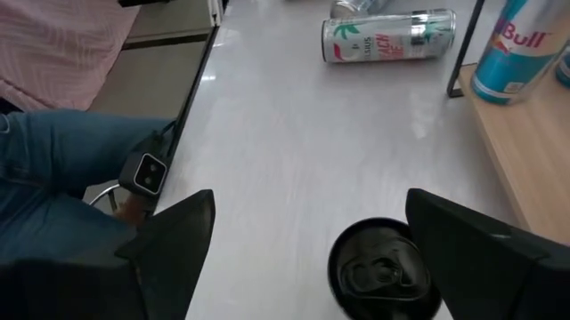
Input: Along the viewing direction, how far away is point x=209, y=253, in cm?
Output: 33.4 centimeters
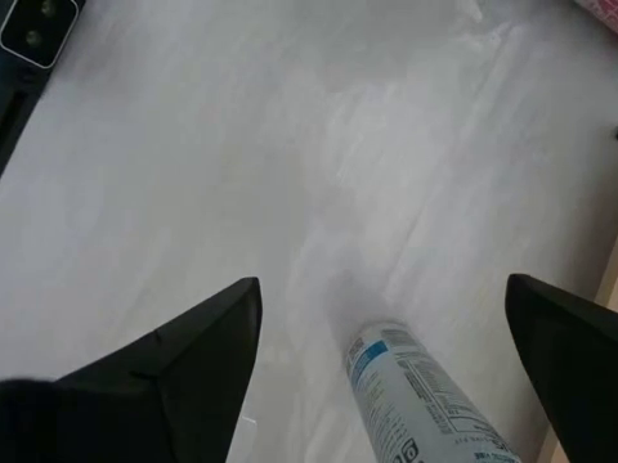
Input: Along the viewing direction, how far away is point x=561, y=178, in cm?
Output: 29.9 centimeters
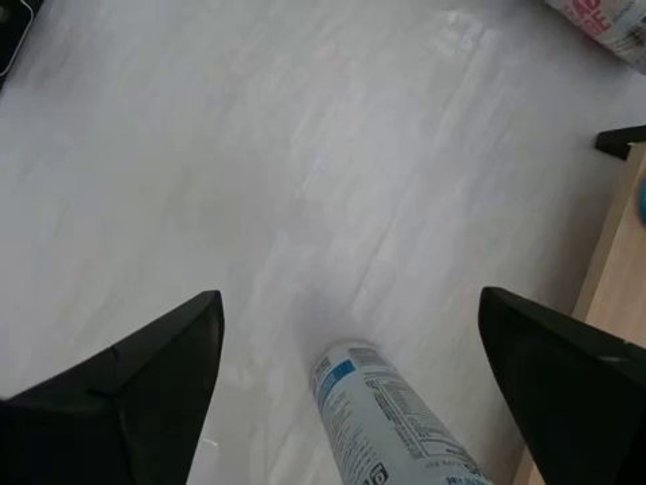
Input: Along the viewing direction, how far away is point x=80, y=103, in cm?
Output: 25.7 centimeters
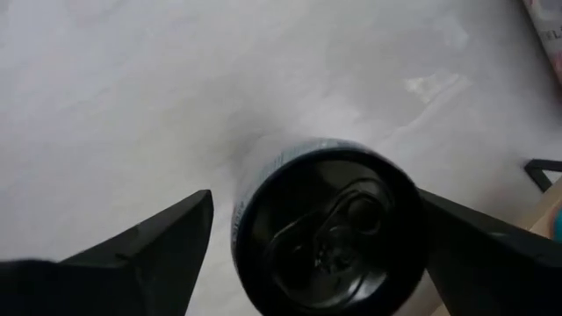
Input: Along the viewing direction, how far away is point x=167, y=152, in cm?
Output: 21.7 centimeters
